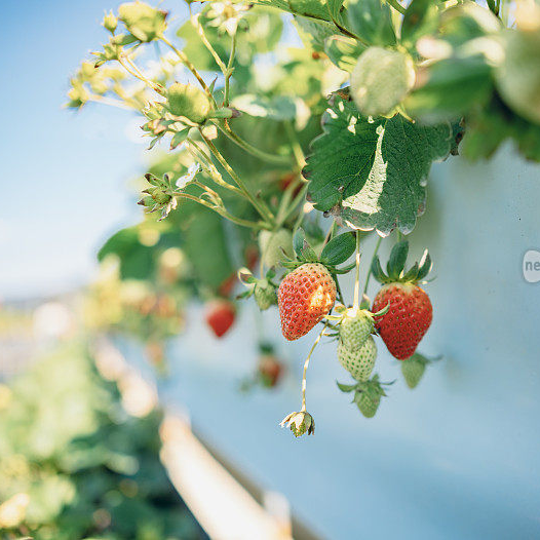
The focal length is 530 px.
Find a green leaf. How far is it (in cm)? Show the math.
Location: (373, 167)
Endpoints: (303, 171), (448, 153)
Size in the image = sqrt((448 - 303)^2 + (171 - 153)^2) = 146 px
Physical size: about 6.5 cm
Depth = focal length * physical size / size in the image = 530 * 6.5 / 146 = 23.6 cm
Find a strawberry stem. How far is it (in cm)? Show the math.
Location: (306, 364)
Endpoints: (300, 409), (326, 324)
Size in the image = sqrt((326 - 300)^2 + (409 - 324)^2) = 89 px
Physical size: about 4.0 cm
Depth = focal length * physical size / size in the image = 530 * 4.0 / 89 = 23.8 cm
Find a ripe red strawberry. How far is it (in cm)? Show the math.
Location: (401, 303)
Endpoints: (401, 242), (402, 359)
Size in the image = sqrt((402 - 401)^2 + (359 - 242)^2) = 117 px
Physical size: about 5.5 cm
Depth = focal length * physical size / size in the image = 530 * 5.5 / 117 = 24.9 cm
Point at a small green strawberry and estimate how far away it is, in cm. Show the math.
Location: (367, 394)
Endpoints: (340, 390), (384, 396)
Size in the image = sqrt((384 - 340)^2 + (396 - 390)^2) = 44 px
Physical size: about 2.3 cm
Depth = focal length * physical size / size in the image = 530 * 2.3 / 44 = 27.7 cm
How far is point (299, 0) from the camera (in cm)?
21.7
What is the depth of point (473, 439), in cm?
29.5
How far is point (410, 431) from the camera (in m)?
0.344
